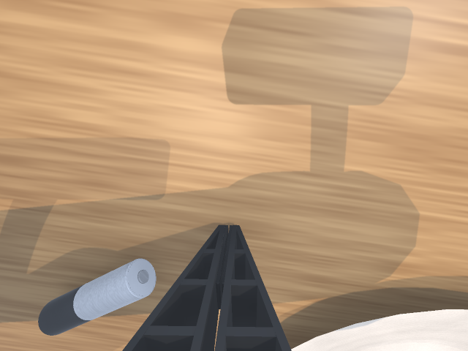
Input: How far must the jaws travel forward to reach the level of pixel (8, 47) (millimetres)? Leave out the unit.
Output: 10
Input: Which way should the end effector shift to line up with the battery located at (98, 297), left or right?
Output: left
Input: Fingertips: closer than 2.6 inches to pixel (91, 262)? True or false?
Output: false
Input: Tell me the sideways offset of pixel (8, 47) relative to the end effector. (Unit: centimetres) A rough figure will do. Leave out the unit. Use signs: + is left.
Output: 9
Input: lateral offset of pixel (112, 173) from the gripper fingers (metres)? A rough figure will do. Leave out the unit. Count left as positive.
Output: 0.06
